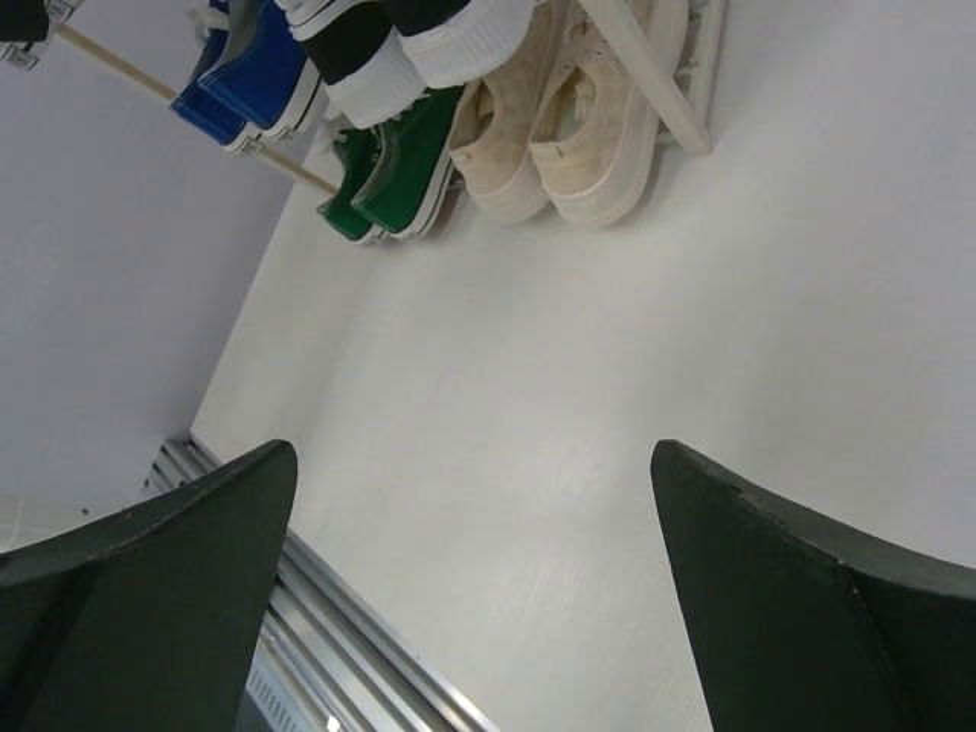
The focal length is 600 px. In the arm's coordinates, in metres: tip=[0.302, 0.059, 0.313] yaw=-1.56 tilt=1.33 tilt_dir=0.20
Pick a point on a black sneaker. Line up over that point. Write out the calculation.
Black sneaker: pixel (455, 41)
Spot straight below the gripper: (763, 549)
Gap right in the image ≈ -0.064 m
Gap up in the image ≈ 0.258 m
Image right, in the arm's axes = (cos(yaw), sin(yaw)) = (cos(-1.56), sin(-1.56)) = (0.011, -1.000)
Image up, in the arm's axes = (-sin(yaw), cos(yaw)) = (1.000, 0.011)
Move = gap right × image right + gap up × image up = -0.064 × (0.011, -1.000) + 0.258 × (1.000, 0.011) = (0.257, 0.067) m
Goal = tip + move = (0.302, 0.059) + (0.257, 0.067) = (0.559, 0.126) m
Distance to move = √(0.257² + 0.067²) = 0.266 m
Lined up before the move (within 0.02 m)? 0.266 ≥ 0.02, so no
